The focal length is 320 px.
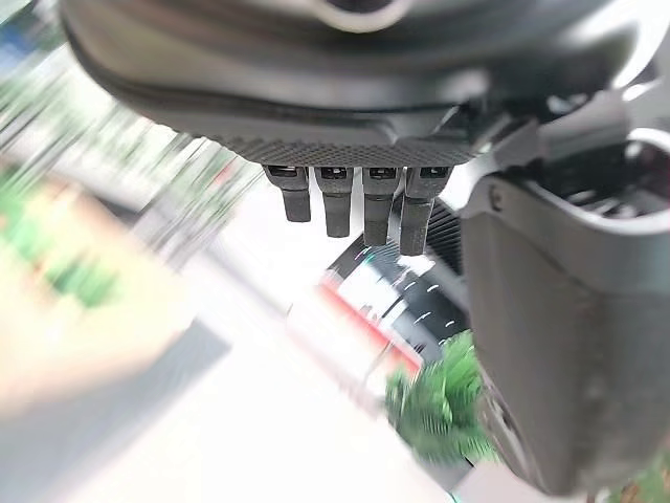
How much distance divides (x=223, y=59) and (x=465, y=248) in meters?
0.066

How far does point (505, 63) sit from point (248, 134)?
0.046 m

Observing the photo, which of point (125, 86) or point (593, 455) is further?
point (593, 455)

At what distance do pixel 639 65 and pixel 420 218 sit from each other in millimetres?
108

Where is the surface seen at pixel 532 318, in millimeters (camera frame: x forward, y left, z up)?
(68, -38, -12)

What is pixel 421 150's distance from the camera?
0.070m

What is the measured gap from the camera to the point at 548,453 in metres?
0.089

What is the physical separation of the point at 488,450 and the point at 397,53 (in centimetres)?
34.6

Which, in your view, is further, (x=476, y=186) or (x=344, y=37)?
(x=476, y=186)

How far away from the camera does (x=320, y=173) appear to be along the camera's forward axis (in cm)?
12.7

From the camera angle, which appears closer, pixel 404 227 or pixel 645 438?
pixel 645 438

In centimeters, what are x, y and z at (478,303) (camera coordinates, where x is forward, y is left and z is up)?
(8.5, -3.4, -1.1)

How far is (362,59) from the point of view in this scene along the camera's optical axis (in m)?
0.047

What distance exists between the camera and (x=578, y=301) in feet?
0.191

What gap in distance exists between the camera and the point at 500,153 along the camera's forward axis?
0.212 feet

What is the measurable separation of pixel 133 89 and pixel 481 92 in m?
0.057

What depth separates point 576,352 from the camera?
6.3cm

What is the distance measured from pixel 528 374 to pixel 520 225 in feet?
0.124

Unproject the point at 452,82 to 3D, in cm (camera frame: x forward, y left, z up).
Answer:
(5.1, -1.6, 2.9)

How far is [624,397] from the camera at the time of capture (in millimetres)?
63

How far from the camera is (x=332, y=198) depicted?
15.2 cm

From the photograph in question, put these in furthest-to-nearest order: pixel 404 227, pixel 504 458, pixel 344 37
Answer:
pixel 404 227, pixel 504 458, pixel 344 37

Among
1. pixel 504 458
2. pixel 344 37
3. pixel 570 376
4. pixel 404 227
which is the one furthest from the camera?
pixel 404 227
